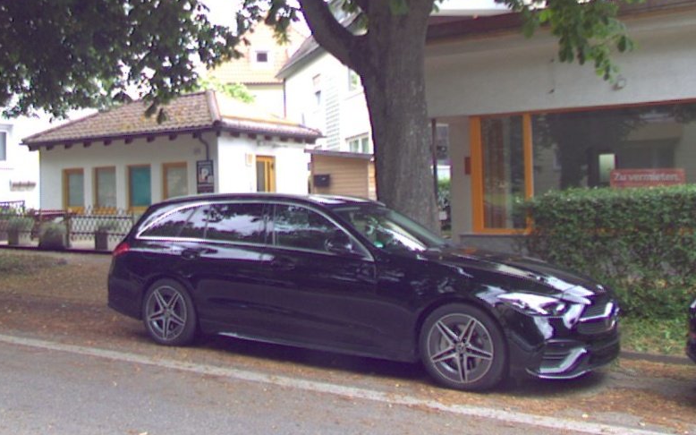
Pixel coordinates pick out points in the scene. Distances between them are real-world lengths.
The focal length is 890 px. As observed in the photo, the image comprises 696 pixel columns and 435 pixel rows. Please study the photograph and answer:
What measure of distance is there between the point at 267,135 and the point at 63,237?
5771 millimetres

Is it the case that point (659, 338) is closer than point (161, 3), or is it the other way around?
point (659, 338)

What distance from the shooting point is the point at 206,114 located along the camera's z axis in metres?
21.5

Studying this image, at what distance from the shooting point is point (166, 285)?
8271 mm

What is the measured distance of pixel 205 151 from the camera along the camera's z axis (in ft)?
68.8

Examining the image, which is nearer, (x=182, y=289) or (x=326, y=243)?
(x=182, y=289)

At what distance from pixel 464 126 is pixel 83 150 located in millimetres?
10577

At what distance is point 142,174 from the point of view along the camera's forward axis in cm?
2206

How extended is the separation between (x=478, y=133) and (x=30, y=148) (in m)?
13.2

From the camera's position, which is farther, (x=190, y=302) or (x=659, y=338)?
(x=659, y=338)

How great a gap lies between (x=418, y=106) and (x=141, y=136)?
1227 centimetres

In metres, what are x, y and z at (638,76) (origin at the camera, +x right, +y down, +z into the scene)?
(4.23, -2.08, 14.42)

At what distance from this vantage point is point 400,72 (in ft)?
33.7

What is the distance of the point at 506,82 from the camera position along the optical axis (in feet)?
50.0

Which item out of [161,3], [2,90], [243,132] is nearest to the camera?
[161,3]

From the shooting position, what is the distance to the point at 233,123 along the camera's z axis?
2086 centimetres

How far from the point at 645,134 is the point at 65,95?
1160 centimetres

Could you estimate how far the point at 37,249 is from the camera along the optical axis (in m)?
19.7

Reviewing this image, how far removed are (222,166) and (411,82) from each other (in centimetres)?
1128

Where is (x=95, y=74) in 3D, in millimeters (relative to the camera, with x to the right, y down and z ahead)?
(-4721, -2604, 16207)

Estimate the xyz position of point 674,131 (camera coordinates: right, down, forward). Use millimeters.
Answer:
(6143, -1669, 18840)

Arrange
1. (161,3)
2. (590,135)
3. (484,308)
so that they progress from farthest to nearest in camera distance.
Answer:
(590,135) → (161,3) → (484,308)

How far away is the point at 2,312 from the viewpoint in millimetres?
10308
